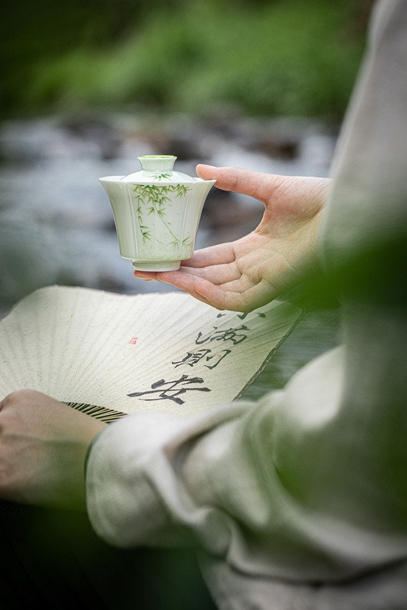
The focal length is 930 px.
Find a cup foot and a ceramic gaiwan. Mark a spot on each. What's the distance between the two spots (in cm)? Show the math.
Cup foot: pixel (157, 265), depth ≈ 81.8 cm
Ceramic gaiwan: pixel (157, 212), depth ≈ 79.4 cm
Gap in the image plane ≈ 4.4 cm
Depth gap = 81.8 - 79.4 = 2.4 cm
Straight-line distance = √(gap in the image plane² + depth gap²) = √(4.4² + 2.4²) = 5.0 cm
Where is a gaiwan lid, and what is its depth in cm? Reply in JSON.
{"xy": [158, 171], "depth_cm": 80.1}
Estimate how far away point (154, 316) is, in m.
0.86
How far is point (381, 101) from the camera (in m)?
0.46
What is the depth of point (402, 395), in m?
0.48
